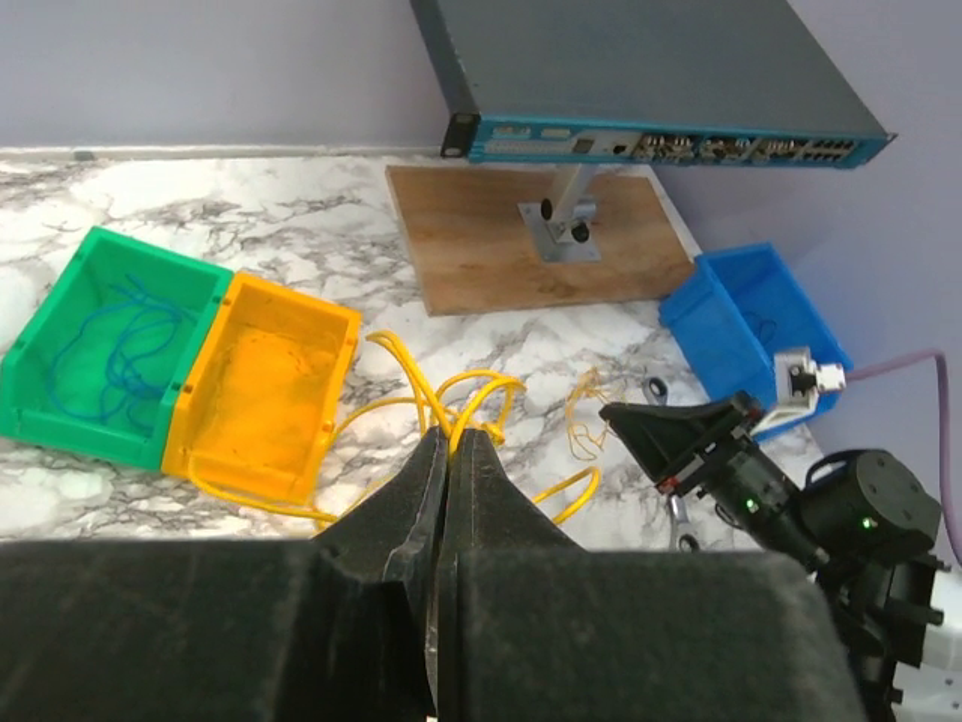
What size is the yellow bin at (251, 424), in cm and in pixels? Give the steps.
Actual span ≈ 18.3 cm
Edges: (230, 489), (294, 291)
Span in the image = √((294 − 230)² + (489 − 291)²) = 208 px
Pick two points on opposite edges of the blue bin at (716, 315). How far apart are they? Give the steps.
Actual span ≈ 18.0 cm
Edges: (692, 366), (804, 293)
Span in the image = √((804 − 692)² + (366 − 293)²) = 134 px
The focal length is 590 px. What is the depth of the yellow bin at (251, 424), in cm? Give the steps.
Depth = focal length × actual span ÷ span in the image = 590 × 18.3 ÷ 208 = 51.9 cm
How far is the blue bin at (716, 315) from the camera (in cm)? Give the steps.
Depth = focal length × actual span ÷ span in the image = 590 × 18.0 ÷ 134 = 79.3 cm
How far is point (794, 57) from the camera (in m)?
0.601
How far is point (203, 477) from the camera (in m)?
0.486
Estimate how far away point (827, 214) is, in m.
0.783
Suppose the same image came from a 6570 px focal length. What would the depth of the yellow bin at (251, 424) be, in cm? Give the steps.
Depth = focal length × actual span ÷ span in the image = 6570 × 18.3 ÷ 208 = 578.0 cm
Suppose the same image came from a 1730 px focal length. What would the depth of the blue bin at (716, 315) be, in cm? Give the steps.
Depth = focal length × actual span ÷ span in the image = 1730 × 18.0 ÷ 134 = 232.4 cm
